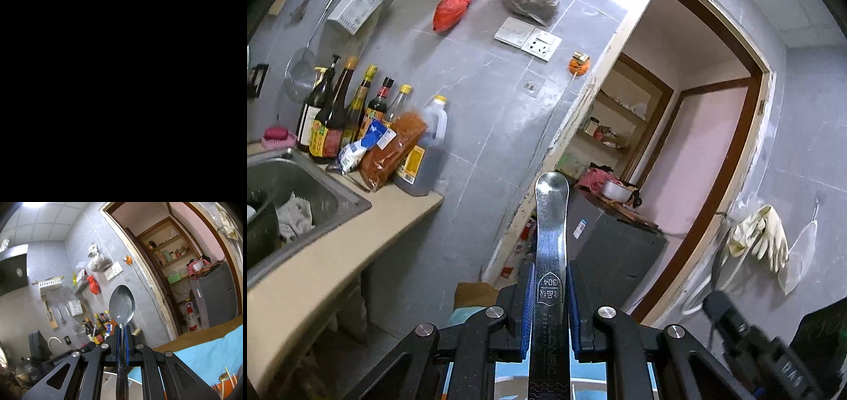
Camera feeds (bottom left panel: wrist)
Which is closest to the camera between the steel spoon located at (122, 307) and the spot at pixel (85, 245)? Answer in JSON.
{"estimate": "steel spoon located at (122, 307)"}
in the picture how much farther away the spot at pixel (182, 294) is than the spot at pixel (52, 256)
Report lengths in centimeters. Answer in JSON.
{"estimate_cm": 62}
From where this photo was taken, how far away is the spot at pixel (136, 276)? Report lengths in centimeters. Answer in JSON.
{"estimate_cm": 63}
I need to know which of the spot at pixel (192, 353) and the spot at pixel (183, 304) is farther from the camera. Answer in JSON.
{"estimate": "spot at pixel (183, 304)"}
Compute the depth of the spot at pixel (156, 236) in camera coordinates. Report lengths in centimeters. Answer in JSON.
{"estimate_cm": 148}
